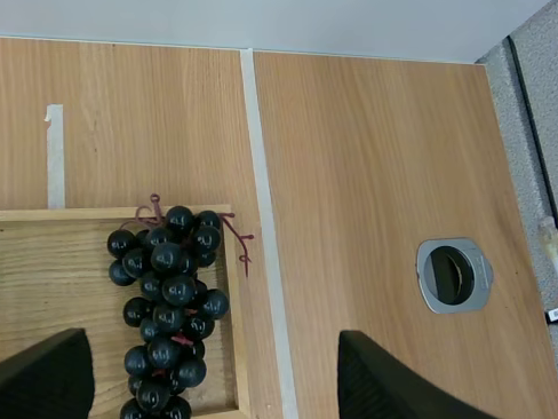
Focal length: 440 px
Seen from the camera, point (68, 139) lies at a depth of 35 centimetres.
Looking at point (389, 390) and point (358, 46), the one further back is point (358, 46).
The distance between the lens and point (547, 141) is 42 centimetres.
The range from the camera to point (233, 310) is 33 centimetres.
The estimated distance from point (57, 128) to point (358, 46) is 28 centimetres.
